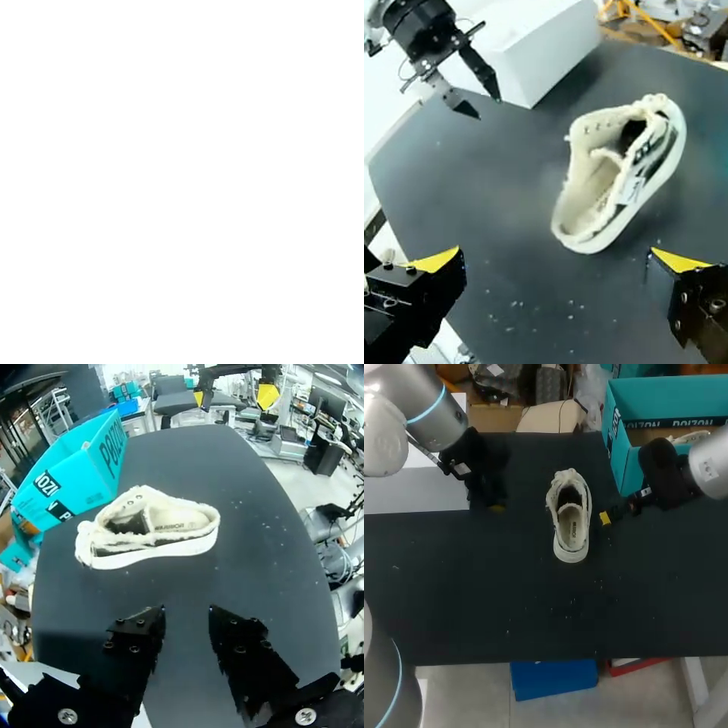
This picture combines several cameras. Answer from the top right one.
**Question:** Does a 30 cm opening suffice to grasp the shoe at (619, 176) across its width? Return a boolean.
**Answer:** true

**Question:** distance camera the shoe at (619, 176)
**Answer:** 0.261 m

